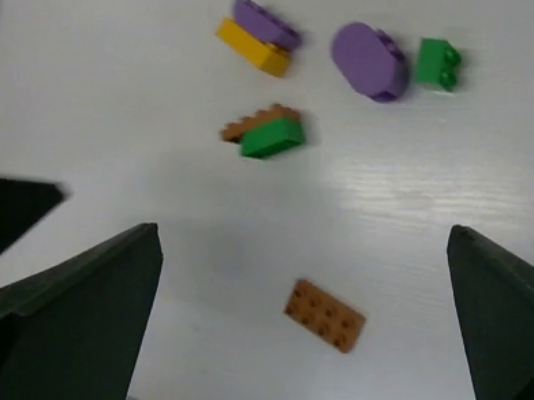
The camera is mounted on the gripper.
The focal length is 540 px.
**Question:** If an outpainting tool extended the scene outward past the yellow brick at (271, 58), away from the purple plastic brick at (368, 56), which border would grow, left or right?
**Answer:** left

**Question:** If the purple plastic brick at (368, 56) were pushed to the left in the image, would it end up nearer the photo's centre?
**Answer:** yes

